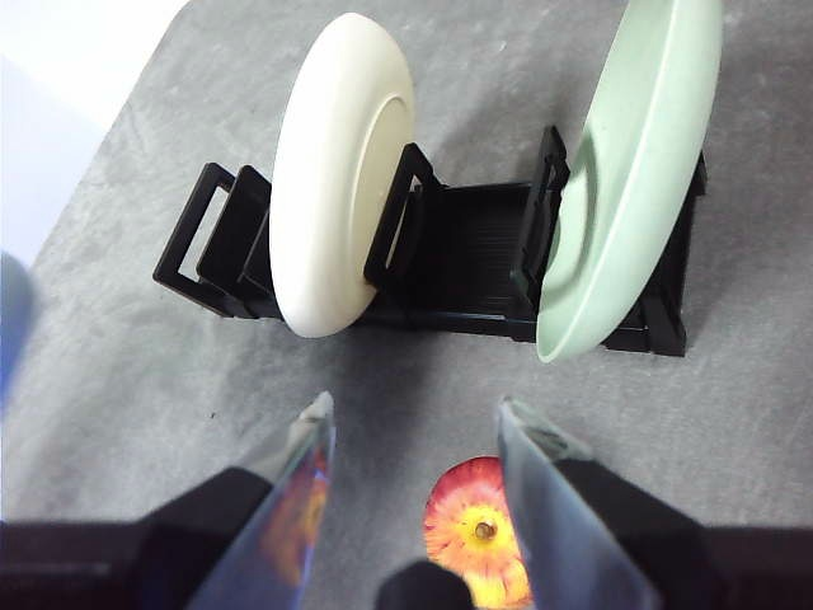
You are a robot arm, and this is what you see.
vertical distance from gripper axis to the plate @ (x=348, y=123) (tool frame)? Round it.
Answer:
5 cm up
